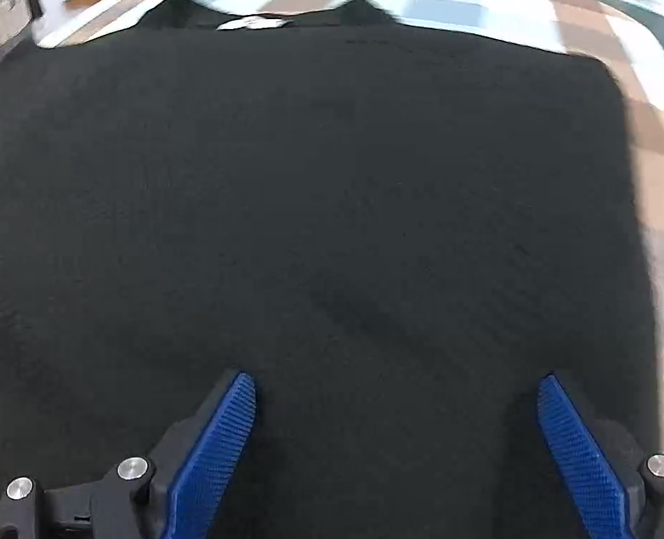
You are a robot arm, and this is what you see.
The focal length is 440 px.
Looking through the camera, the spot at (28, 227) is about 18.3 centimeters away.
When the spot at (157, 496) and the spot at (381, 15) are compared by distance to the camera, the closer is the spot at (157, 496).
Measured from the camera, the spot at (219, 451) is 8.9 centimeters away.
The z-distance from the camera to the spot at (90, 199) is 18.7 centimeters.
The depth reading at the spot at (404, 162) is 17.7 centimeters.
